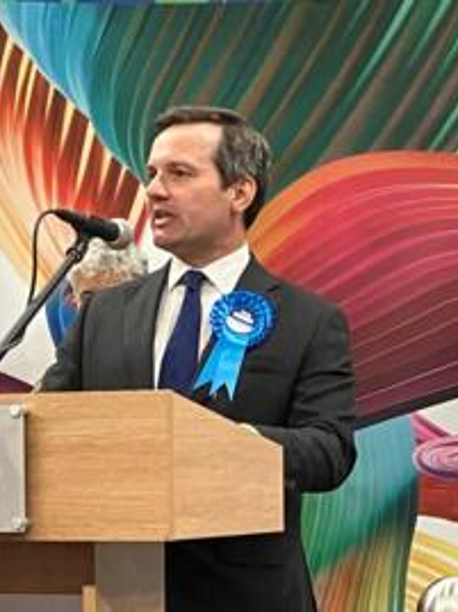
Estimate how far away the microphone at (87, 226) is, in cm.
292.9
